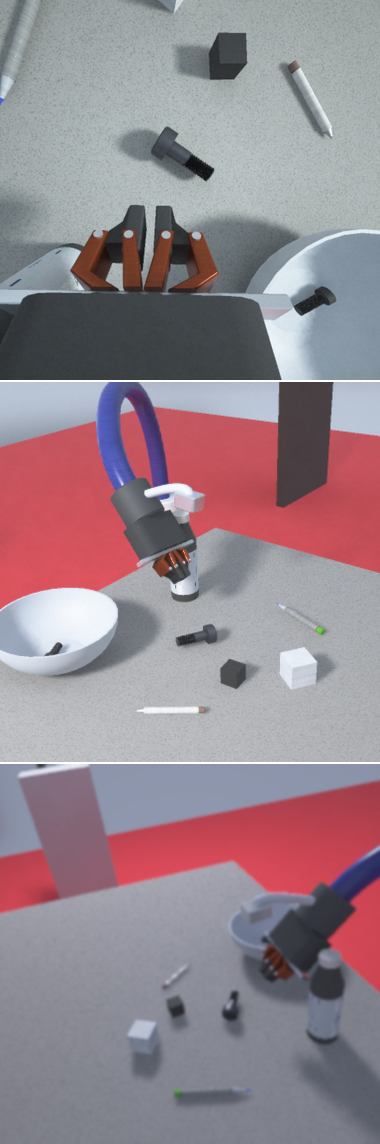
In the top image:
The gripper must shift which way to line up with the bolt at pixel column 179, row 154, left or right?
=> right
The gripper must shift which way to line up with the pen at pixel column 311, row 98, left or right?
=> right
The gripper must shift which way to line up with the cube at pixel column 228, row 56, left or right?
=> right
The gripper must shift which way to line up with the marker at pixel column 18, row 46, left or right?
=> left
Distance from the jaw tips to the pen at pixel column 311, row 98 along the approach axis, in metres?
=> 0.154
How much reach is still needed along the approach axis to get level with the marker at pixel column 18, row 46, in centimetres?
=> 14.4
